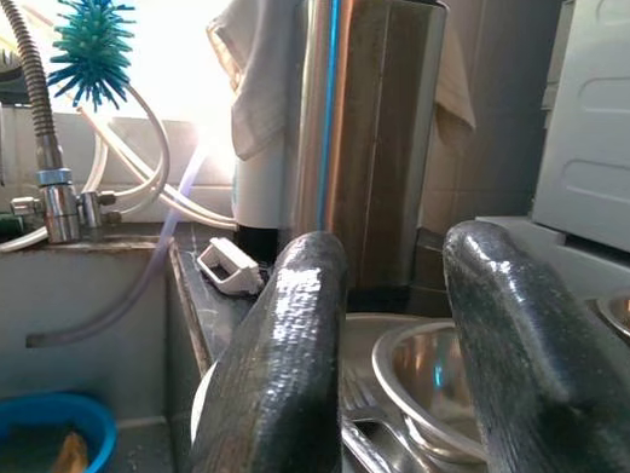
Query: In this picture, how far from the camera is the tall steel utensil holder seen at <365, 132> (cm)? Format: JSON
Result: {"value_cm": 37.0}
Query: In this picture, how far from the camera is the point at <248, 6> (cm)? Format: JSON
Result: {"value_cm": 42.5}
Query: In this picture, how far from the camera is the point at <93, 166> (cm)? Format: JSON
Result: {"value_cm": 51.3}
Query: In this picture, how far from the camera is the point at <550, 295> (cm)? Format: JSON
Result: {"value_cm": 6.8}
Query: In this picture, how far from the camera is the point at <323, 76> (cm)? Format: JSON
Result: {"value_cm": 36.4}
